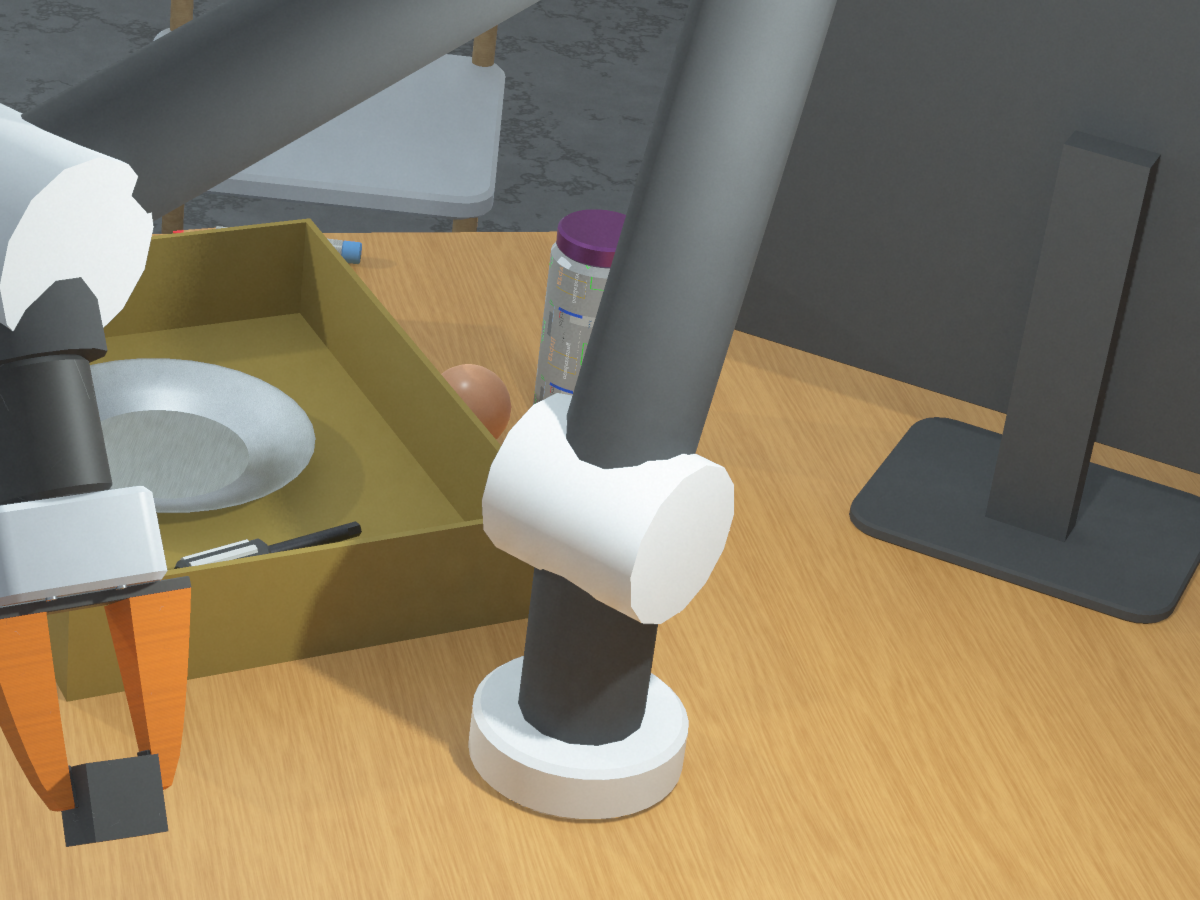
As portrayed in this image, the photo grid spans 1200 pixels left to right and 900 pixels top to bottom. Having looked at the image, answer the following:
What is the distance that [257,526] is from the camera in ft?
5.981

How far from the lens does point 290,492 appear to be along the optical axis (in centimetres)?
186.2

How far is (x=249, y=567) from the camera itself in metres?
1.659

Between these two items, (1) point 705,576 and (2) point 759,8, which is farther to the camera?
(1) point 705,576

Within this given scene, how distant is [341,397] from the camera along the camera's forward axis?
197.4 centimetres

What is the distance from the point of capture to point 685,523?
1.541 metres

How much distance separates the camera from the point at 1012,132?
5.986 ft

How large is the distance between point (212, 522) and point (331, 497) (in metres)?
0.083

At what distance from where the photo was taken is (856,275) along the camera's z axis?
1.914 metres

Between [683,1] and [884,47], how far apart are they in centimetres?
338.6

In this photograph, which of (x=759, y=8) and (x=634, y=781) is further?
(x=634, y=781)

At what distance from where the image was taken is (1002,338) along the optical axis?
1.889 meters

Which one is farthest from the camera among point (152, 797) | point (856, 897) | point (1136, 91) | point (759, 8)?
point (1136, 91)

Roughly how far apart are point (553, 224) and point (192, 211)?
0.534 m

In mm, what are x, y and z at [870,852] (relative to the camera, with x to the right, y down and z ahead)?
(150, 223, 1613)

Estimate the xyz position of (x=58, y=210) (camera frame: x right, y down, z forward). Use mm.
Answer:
(-238, -105, 1283)

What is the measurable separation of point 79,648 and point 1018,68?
67.3cm

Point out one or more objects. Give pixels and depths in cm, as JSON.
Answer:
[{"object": "monitor", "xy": [1009, 277], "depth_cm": 186.8}, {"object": "plate", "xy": [198, 432], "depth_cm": 190.5}]
